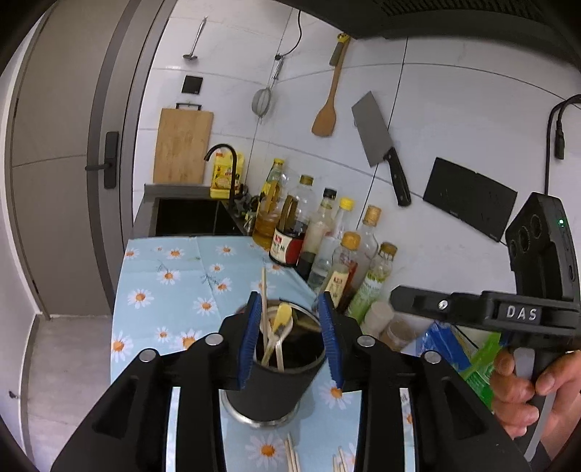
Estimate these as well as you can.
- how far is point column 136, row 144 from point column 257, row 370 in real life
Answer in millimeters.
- 1076 millimeters
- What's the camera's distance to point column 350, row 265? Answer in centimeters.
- 43.7 centimeters
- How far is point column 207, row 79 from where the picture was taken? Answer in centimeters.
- 78.2 centimeters
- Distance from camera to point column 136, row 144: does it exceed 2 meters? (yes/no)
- no
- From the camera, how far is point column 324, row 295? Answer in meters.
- 0.116 meters
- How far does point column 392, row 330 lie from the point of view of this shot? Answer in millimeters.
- 362 millimeters
